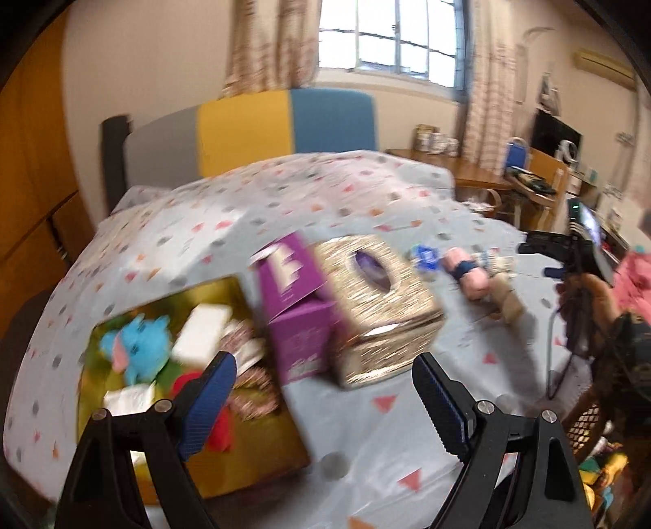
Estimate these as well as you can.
Is the blue teddy bear more or less of a hazard to an arm working on the right side of the view than to one on the left?
less
Between saying the blue teddy bear is on the photo's right and saying it is on the photo's left, which is accurate, the second or the first?
the second
